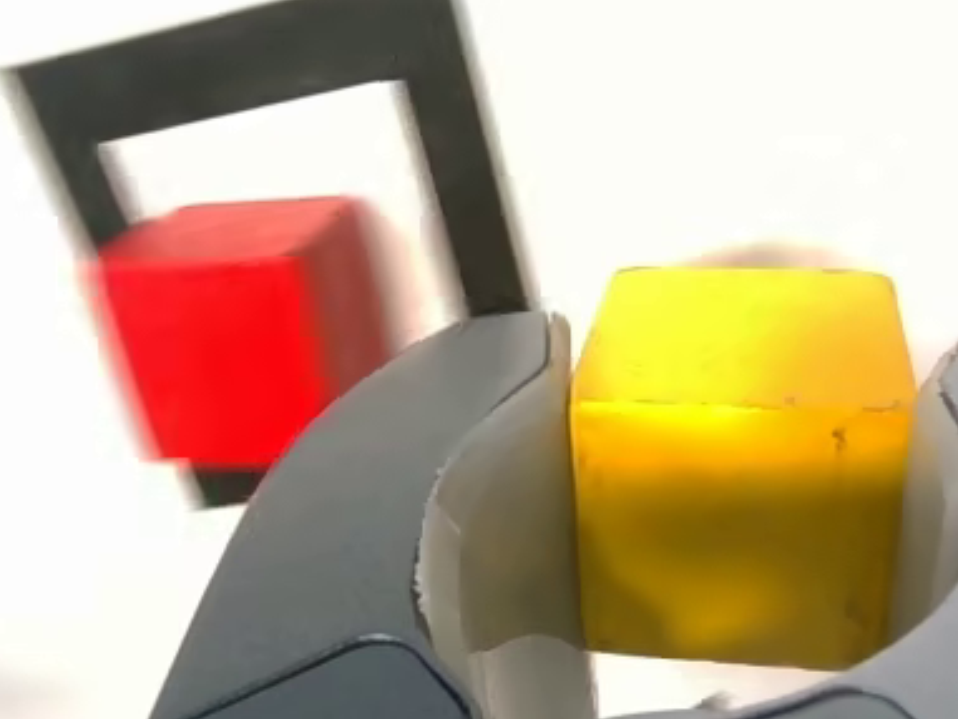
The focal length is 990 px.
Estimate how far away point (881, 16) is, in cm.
17.2
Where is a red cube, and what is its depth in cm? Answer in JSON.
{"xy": [242, 305], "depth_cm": 16.8}
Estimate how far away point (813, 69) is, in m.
0.177
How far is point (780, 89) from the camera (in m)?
0.179
